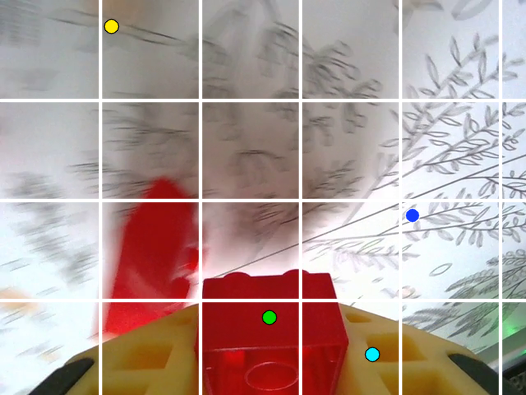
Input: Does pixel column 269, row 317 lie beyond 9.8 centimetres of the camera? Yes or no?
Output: No.
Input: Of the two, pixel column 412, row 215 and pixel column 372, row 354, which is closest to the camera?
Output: Pixel column 372, row 354.
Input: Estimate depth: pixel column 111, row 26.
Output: About 8.7 centimetres.
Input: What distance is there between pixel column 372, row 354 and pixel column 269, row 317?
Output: About 2.5 centimetres.
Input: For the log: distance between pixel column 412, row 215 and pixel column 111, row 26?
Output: About 11.1 centimetres.
